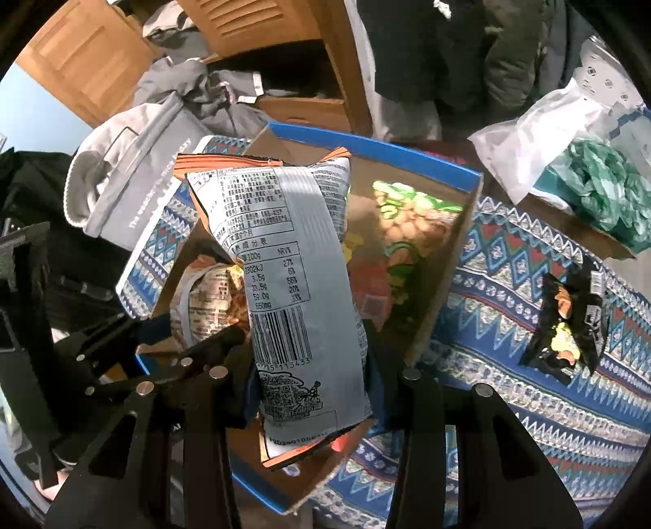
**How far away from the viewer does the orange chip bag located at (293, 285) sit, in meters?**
It's about 0.077 meters away.

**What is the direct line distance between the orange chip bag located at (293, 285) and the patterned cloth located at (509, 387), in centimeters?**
Just about 26.1 centimeters.

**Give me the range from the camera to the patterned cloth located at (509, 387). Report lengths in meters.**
0.178 meters, roughly.

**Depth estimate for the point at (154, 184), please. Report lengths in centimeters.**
I'd say 42.8 centimeters.

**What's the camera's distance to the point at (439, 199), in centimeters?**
Maybe 20.2 centimeters.

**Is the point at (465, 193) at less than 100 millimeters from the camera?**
No

